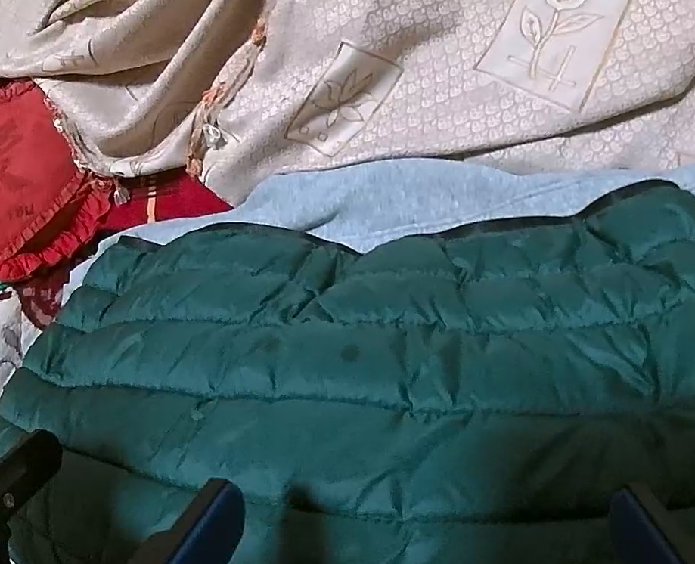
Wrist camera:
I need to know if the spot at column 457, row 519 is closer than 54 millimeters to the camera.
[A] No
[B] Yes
[A] No
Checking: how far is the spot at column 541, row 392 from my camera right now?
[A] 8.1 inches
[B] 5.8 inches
[B] 5.8 inches
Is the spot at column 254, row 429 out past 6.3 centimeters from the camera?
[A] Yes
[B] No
[A] Yes
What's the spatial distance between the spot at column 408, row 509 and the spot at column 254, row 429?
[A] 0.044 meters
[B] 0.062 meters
[B] 0.062 meters
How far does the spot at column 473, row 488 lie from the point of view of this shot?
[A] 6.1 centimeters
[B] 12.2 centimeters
[B] 12.2 centimeters
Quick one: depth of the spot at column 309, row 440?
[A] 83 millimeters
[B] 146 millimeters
[B] 146 millimeters
